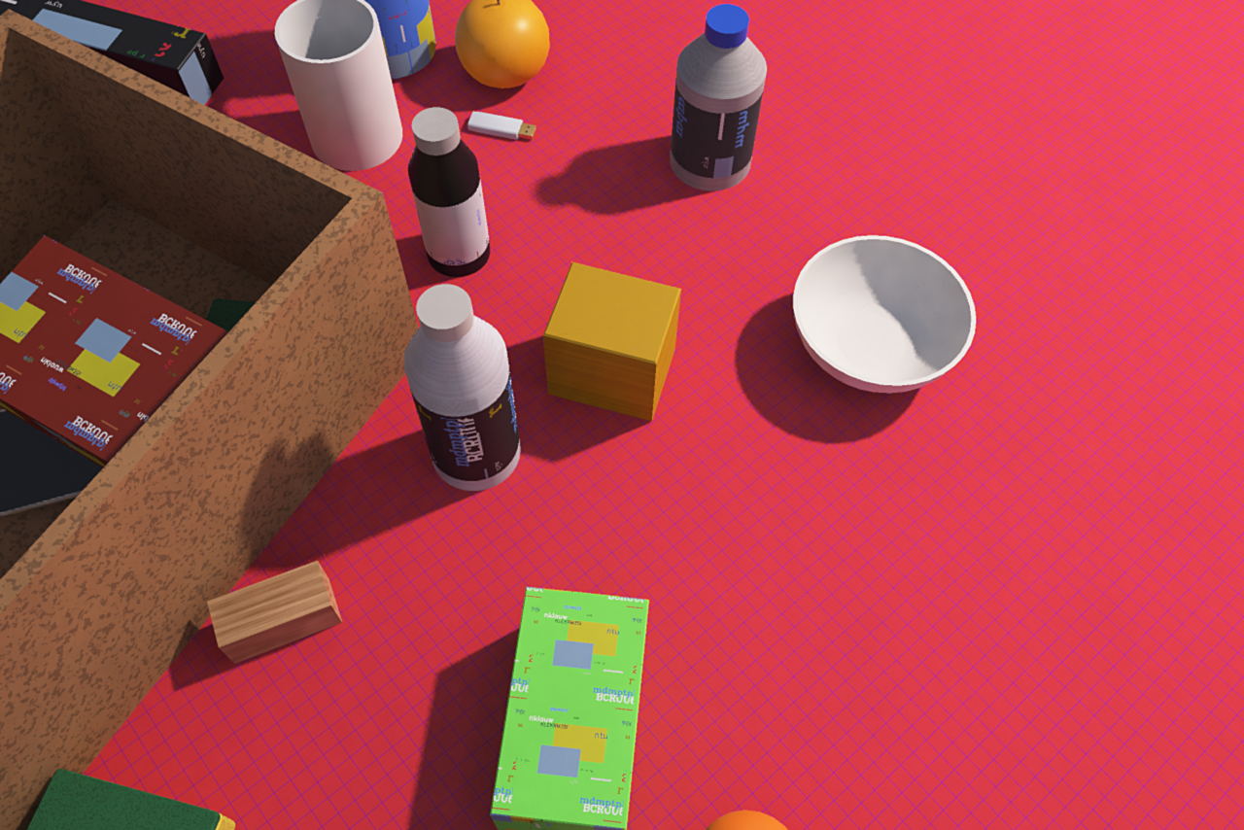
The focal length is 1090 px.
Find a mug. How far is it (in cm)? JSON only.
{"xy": [342, 86], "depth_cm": 79.1}
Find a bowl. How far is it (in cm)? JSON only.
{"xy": [882, 313], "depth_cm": 80.0}
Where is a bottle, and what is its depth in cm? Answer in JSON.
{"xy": [448, 195], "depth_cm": 73.7}
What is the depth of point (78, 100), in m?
0.731
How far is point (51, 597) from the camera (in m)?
0.536
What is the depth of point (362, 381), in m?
0.722
